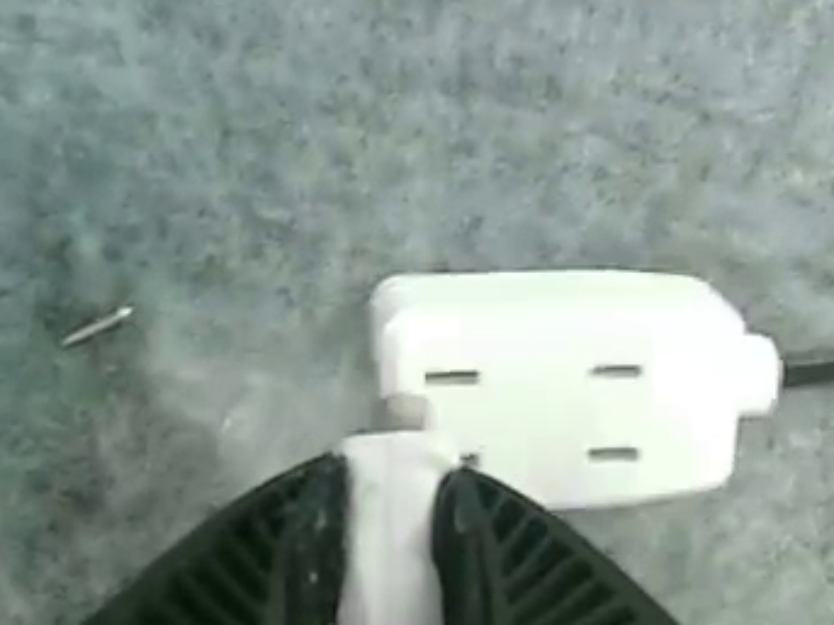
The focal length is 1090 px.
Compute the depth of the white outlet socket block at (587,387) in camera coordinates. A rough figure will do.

Its depth is about 6 in.

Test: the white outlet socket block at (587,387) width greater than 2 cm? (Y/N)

Y.

